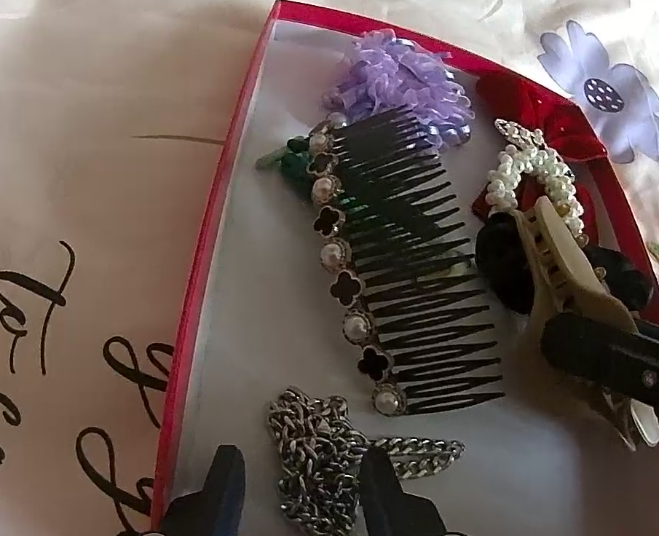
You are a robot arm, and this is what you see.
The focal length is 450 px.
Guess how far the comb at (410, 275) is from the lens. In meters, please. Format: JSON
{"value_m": 0.148}
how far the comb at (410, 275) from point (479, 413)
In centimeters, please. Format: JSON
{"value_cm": 5.5}
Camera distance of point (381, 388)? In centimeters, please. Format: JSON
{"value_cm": 13.8}
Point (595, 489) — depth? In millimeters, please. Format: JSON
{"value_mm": 142}
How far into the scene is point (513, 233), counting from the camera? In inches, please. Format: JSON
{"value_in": 6.8}
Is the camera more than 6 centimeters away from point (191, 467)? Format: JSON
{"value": true}
